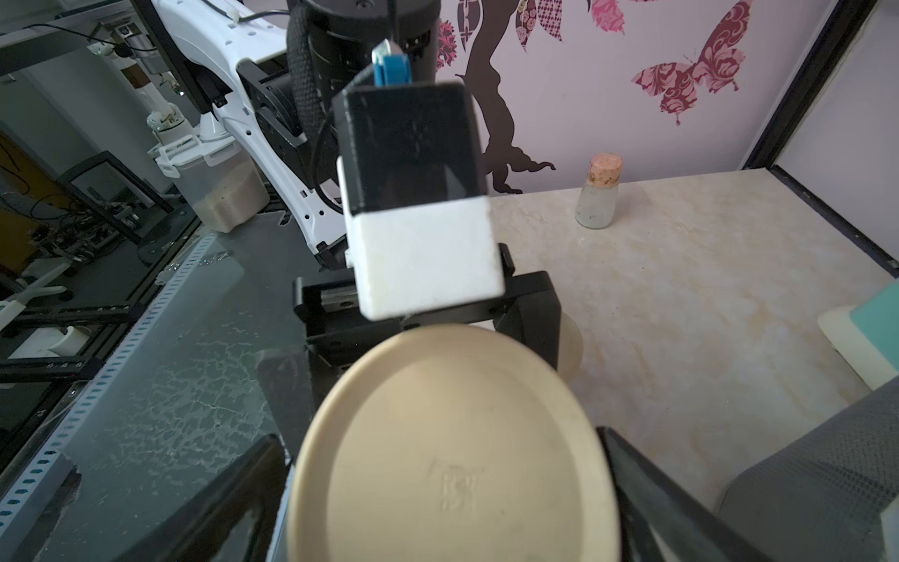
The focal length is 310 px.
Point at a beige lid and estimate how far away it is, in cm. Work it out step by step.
Location: (451, 463)
Endpoints: (303, 443), (599, 443)
Size in pixels = 599 − 303 = 296 px
Real size ≈ 7.8 cm
Depth = focal length × real size / size in pixels = 310 × 7.8 / 296 = 8.2 cm
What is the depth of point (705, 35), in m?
0.515
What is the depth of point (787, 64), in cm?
53.4
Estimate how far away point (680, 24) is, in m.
0.507
